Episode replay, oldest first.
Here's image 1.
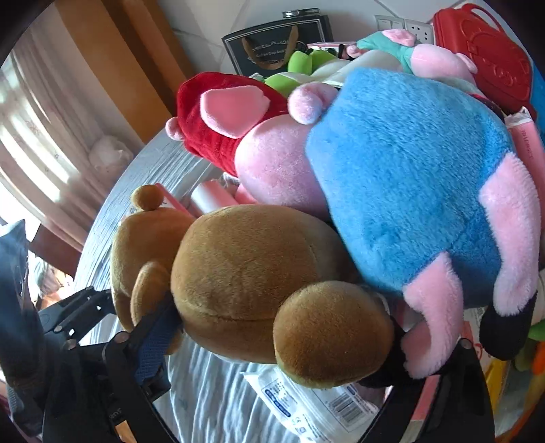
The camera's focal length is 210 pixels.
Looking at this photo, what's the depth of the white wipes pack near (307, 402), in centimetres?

11.0 cm

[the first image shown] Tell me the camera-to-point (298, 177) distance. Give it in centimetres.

10.4 cm

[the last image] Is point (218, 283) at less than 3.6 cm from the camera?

no

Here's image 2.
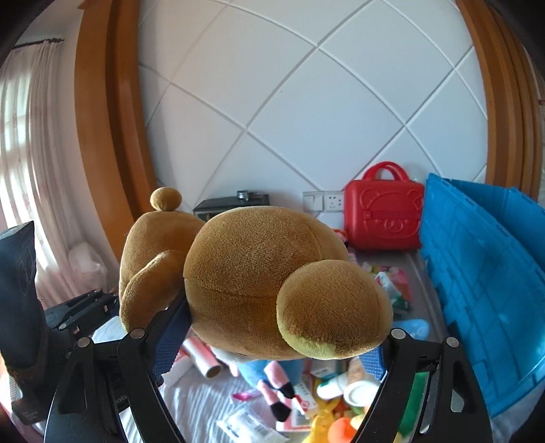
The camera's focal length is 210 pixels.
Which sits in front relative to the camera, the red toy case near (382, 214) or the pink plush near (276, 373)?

the pink plush

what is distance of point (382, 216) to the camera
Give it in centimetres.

56.3 cm

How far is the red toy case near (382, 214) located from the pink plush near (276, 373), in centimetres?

52.4 cm

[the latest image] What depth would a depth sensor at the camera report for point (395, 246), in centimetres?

57.3 cm

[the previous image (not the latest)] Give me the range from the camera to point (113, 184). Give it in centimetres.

100.3 cm

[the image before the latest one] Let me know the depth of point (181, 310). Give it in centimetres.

8.2 cm

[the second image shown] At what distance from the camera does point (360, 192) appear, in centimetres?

57.5 cm

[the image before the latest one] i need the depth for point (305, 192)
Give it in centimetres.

10.5 cm

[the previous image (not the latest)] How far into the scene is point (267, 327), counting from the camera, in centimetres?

7.0 cm

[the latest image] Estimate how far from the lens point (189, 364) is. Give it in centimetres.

36.0 cm

